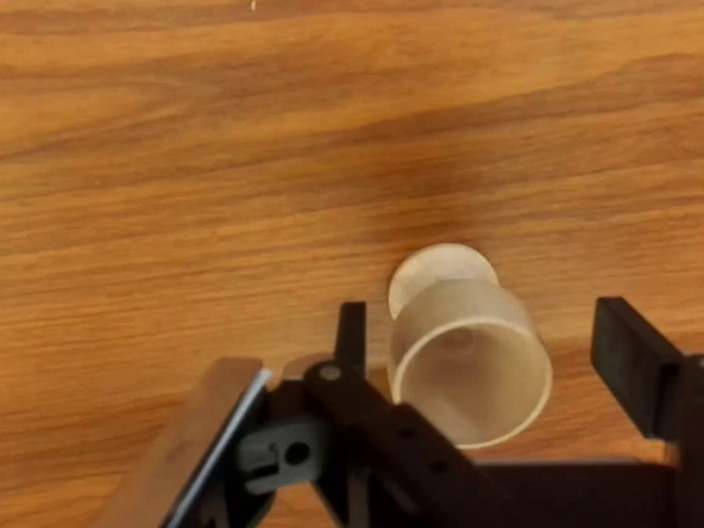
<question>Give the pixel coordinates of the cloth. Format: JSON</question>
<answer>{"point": null}</answer>
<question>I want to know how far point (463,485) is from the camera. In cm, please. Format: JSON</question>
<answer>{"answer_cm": 7.9}</answer>
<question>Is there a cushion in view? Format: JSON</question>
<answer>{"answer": false}</answer>
